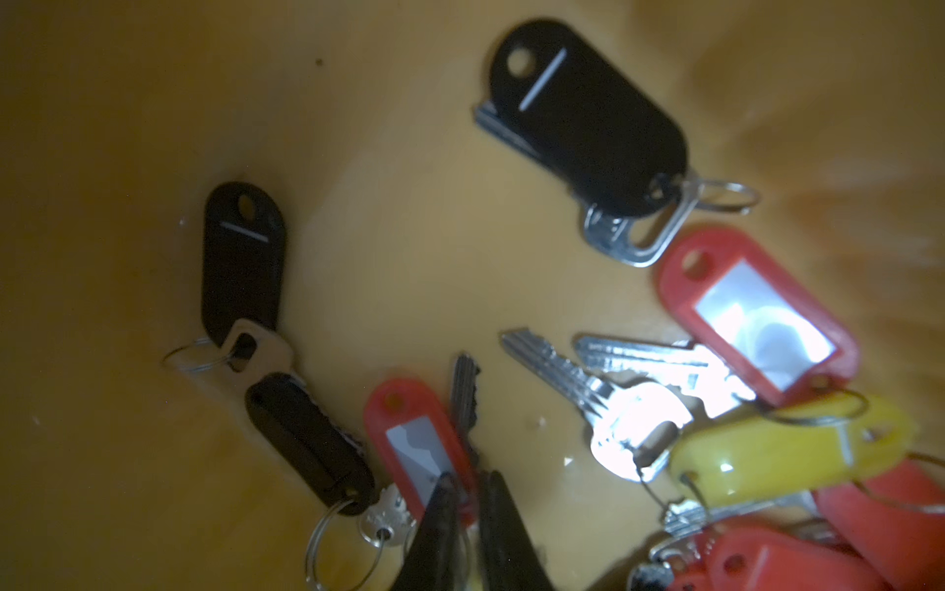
A curtain is lowered over the photo from its top edge. Which of the red-tagged key located at (730, 294) or the silver key located at (638, 411) gets covered first?
Options: the silver key | the red-tagged key
the red-tagged key

A scanner reads this picture one horizontal line at a time, beginning with the top line. Which of the red-tagged key located at (730, 294) or the black-tagged key located at (598, 132) does it reach first?
Options: the red-tagged key | the black-tagged key
the black-tagged key

